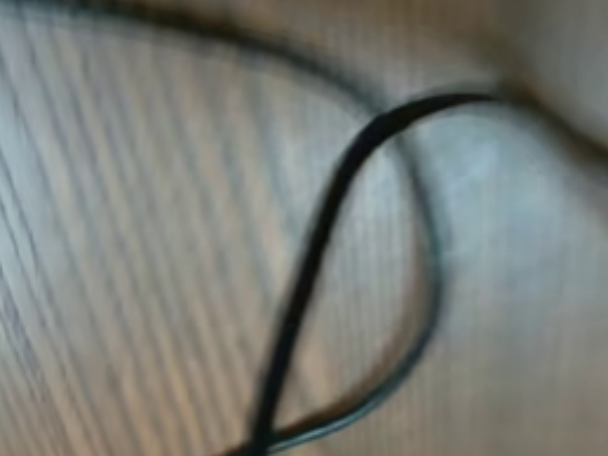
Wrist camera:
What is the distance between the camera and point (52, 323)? 8.3 inches.
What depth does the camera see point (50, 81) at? 7.3 inches.
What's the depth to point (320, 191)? 7.7 inches.
